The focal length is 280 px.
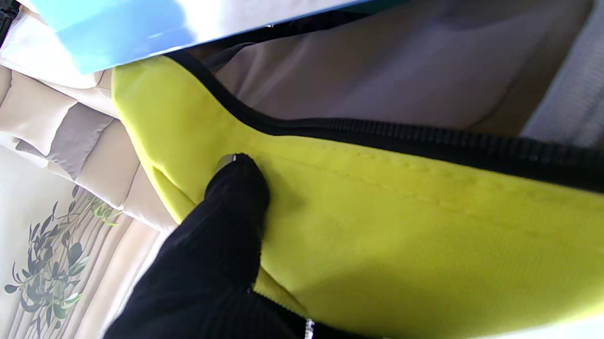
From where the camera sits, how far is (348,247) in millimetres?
97

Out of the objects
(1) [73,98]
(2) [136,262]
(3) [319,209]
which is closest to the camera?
(3) [319,209]

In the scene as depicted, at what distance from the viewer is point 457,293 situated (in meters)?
0.083

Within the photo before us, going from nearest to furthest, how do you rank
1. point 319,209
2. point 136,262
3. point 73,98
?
point 319,209 < point 136,262 < point 73,98

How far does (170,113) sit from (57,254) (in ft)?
2.372

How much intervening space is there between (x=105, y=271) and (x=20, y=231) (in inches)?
11.06

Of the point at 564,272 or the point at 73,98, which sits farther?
the point at 73,98

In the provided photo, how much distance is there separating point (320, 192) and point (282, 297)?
4.2 centimetres

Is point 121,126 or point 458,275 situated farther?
point 121,126

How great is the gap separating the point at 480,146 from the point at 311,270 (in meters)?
0.067

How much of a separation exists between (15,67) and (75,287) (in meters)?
0.733

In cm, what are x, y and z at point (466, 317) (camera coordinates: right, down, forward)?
(4.7, 4.2, 8.3)

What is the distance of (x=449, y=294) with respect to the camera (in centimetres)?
8.4

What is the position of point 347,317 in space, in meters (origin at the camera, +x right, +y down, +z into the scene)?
(0.015, 0.050, 0.096)

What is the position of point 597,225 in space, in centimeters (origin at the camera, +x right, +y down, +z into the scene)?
(7.2, 1.4, 7.3)

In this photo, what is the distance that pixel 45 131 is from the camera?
2.378 feet

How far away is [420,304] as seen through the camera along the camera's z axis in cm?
8.7

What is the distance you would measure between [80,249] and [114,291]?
0.462 feet

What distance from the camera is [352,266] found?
95 millimetres

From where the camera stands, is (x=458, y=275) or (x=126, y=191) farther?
(x=126, y=191)

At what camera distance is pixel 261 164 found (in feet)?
0.380

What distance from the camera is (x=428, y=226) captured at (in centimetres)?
8.7

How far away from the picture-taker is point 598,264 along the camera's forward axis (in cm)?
7.2
